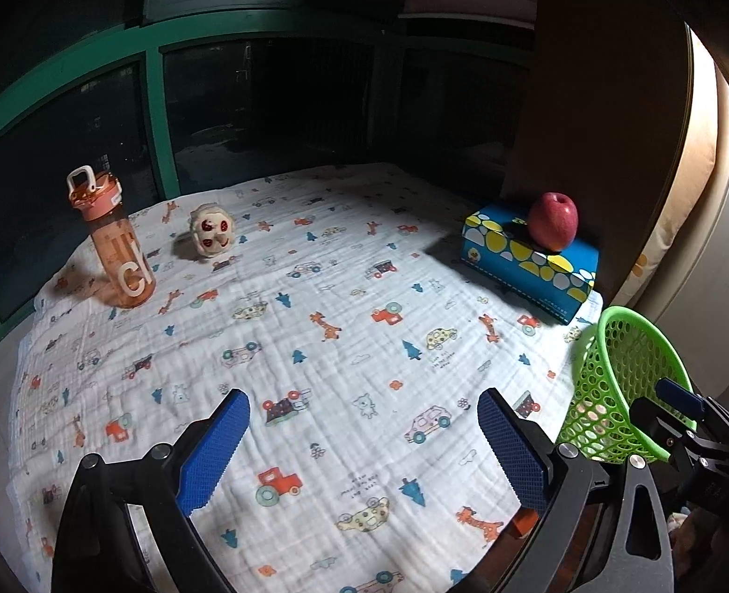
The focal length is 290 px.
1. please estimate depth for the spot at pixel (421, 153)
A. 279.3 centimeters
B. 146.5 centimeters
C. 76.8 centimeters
C. 76.8 centimeters
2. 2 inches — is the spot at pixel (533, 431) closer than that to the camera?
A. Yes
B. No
B. No
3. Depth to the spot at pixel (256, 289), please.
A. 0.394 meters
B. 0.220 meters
A. 0.394 meters
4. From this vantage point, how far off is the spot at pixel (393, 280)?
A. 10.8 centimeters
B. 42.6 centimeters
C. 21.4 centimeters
B. 42.6 centimeters
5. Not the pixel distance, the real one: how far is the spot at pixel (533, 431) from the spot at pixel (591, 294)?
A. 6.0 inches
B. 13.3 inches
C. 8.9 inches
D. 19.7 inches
D. 19.7 inches
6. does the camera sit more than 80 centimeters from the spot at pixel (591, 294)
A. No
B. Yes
A. No
